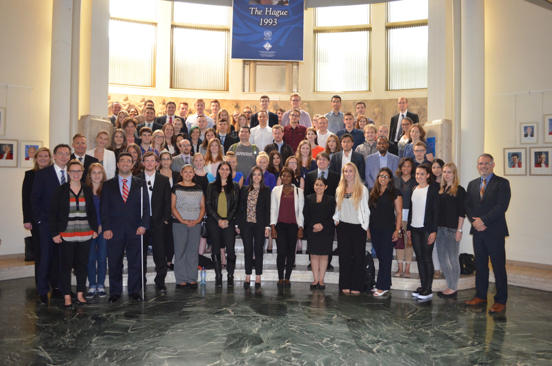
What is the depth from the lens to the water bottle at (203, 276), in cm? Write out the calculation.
Opposite edges: (202, 267), (203, 284)
Real size parallel to the image plane ≈ 25.9 cm
Size in the image = √((203 - 202)² + (284 - 267)²) = 17 px
Focal length ≈ 430 px
Depth = focal length × real size / size in the image = 430 × 25.9 / 17 = 655.1 cm
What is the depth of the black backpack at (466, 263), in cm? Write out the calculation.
Opposite edges: (466, 253), (466, 274)
Real size parallel to the image plane ≈ 34.0 cm
Size in the image = 274 - 253 = 21 px
Depth = focal length × real size / size in the image = 430 × 34.0 / 21 = 696.2 cm
